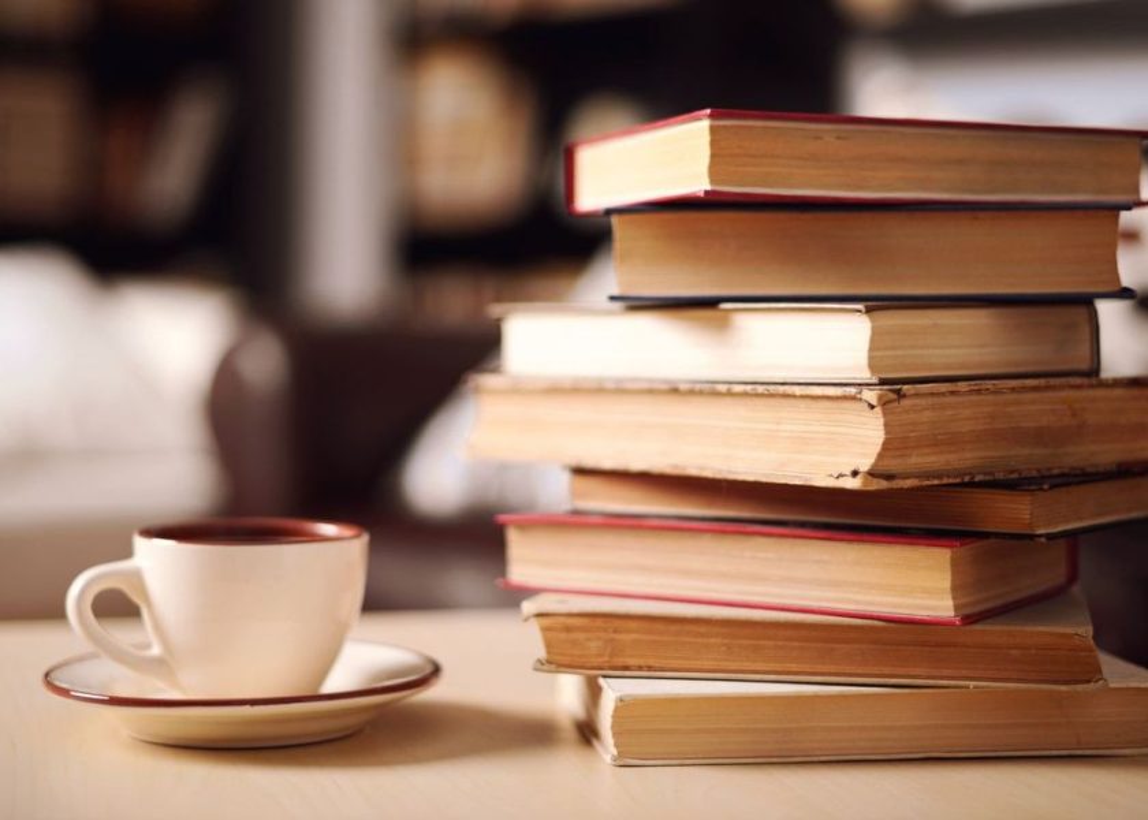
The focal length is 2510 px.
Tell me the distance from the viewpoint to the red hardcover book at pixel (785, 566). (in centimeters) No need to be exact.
Estimated at 88 centimeters.
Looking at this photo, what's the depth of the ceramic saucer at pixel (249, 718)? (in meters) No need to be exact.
I'd say 0.85 meters.
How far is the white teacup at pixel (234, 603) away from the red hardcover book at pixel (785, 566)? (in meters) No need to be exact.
I get 0.19 meters.
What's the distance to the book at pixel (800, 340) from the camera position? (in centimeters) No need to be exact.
Depth: 86 centimeters.
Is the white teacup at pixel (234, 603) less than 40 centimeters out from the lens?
No
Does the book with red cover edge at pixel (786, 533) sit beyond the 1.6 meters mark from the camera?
No
